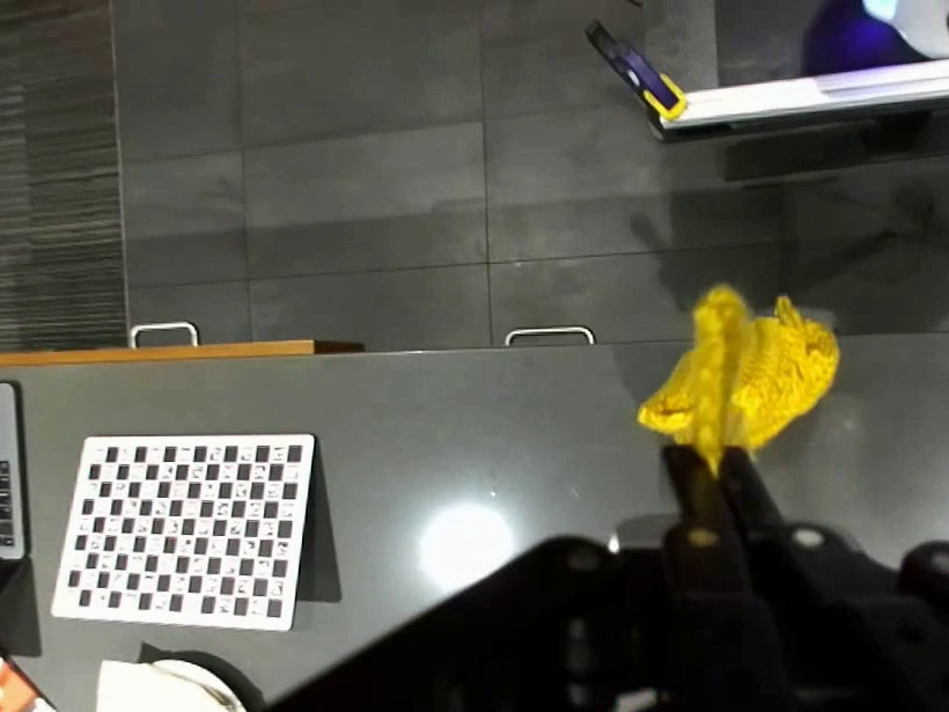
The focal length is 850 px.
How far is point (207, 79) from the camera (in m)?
2.006
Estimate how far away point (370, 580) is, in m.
0.901
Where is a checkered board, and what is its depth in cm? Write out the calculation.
Pixel: (183, 536)
Edges: (176, 625), (189, 436)
Apparent size = √((189 - 176)² + (625 - 436)²) = 189 px
Real size ≈ 20.4 cm
Distance = focal length × real size / apparent size = 850 × 20.4 / 189 = 91.7 cm
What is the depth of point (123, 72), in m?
2.068
